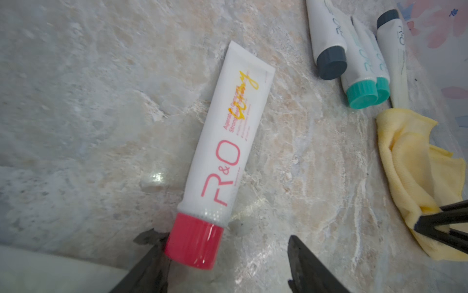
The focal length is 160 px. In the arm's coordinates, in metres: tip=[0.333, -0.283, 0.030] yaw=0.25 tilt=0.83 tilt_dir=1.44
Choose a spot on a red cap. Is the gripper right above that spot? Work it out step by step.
Red cap: pixel (194, 240)
Going straight down, the gripper lands at: (221, 234)
Gap right in the picture ≈ -0.023 m
Gap up in the picture ≈ 0.003 m
Picture right, in the arm's axes = (cos(yaw), sin(yaw)) = (cos(0.25), sin(0.25)) = (0.969, 0.247)
Picture up, in the arm's axes = (-sin(yaw), cos(yaw)) = (-0.247, 0.969)
Move = gap right × picture right + gap up × picture up = -0.023 × (0.969, 0.247) + 0.003 × (-0.247, 0.969) = (-0.023, -0.003) m
Target = tip + move = (0.333, -0.283) + (-0.023, -0.003) = (0.310, -0.286) m
Length of the move = √((-0.023)² + (-0.003)²) = 0.023 m
Lined up (within 0.02 m)? 0.023 ≥ 0.02, so no
